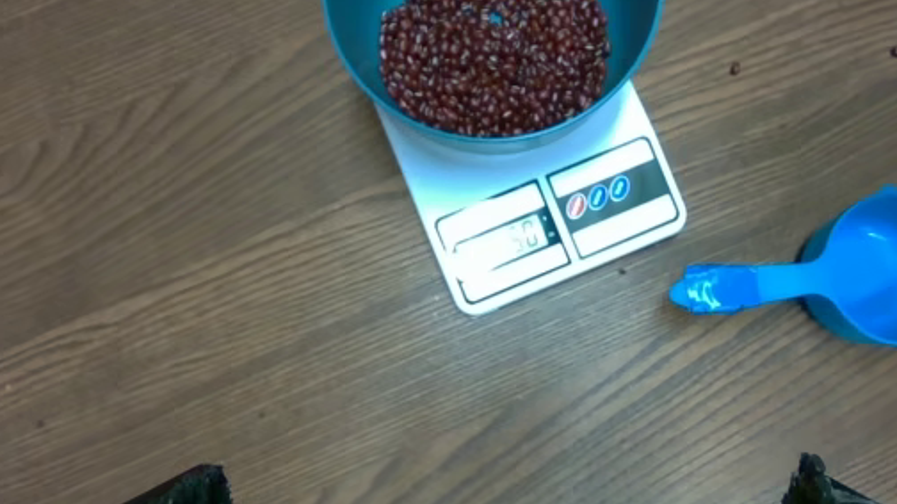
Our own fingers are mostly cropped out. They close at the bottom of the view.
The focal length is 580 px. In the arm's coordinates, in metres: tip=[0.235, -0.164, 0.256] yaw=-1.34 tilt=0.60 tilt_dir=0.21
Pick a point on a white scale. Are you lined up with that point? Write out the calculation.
White scale: at (534, 214)
Going straight down, the gripper lands at: (509, 413)
Offset right in the image: about 0.014 m
Offset up in the image: about 0.120 m
Image right, in the arm's axes = (cos(yaw), sin(yaw)) = (cos(-1.34), sin(-1.34)) = (0.229, -0.973)
Image up, in the arm's axes = (-sin(yaw), cos(yaw)) = (0.973, 0.229)
Move = offset right * image right + offset up * image up = 0.014 * (0.229, -0.973) + 0.120 * (0.973, 0.229) = (0.120, 0.014) m
New position = tip + move = (0.235, -0.164) + (0.120, 0.014) = (0.355, -0.150) m
Length of the move = sqrt(0.120^2 + 0.014^2) = 0.121 m
Lined up (within 0.02 m)? 0.121 >= 0.02, so no
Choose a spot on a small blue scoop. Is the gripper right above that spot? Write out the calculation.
Small blue scoop: at (885, 276)
Going straight down, the gripper lands at: (509, 413)
Offset right in the image: about 0.237 m
Offset up in the image: about 0.087 m
Image right, in the arm's axes = (cos(yaw), sin(yaw)) = (cos(-1.34), sin(-1.34)) = (0.229, -0.973)
Image up, in the arm's axes = (-sin(yaw), cos(yaw)) = (0.973, 0.229)
Move = offset right * image right + offset up * image up = 0.237 * (0.229, -0.973) + 0.087 * (0.973, 0.229) = (0.139, -0.211) m
New position = tip + move = (0.235, -0.164) + (0.139, -0.211) = (0.374, -0.375) m
Length of the move = sqrt(0.139^2 + (-0.211)^2) = 0.253 m
Lined up (within 0.02 m)? 0.253 >= 0.02, so no
